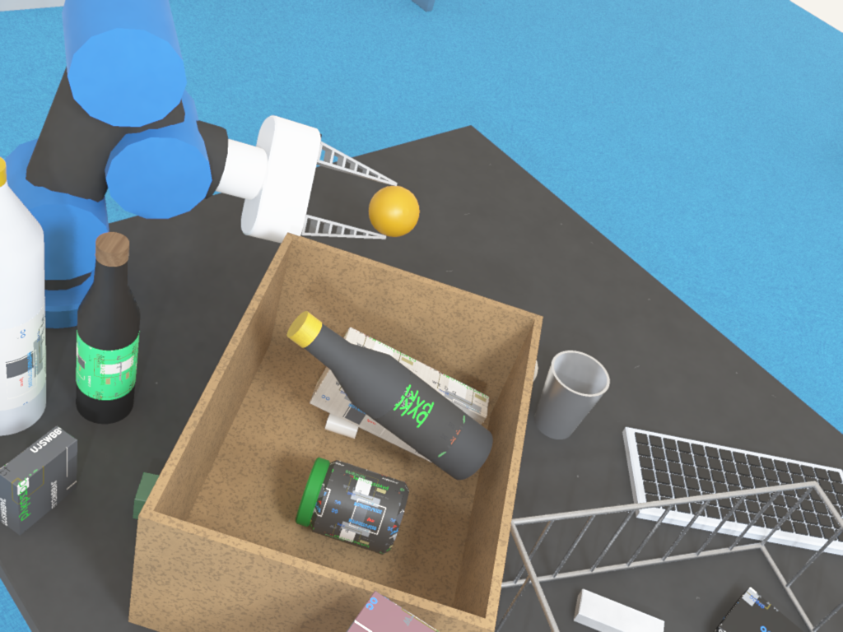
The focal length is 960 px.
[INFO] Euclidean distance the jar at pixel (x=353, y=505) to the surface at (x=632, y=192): 247 cm
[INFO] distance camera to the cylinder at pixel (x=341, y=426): 108 cm
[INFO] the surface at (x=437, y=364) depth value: 114 cm
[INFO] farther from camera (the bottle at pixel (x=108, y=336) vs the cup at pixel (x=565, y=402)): The cup
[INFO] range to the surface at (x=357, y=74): 332 cm
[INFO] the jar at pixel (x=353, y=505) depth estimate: 95 cm
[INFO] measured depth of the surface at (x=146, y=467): 100 cm
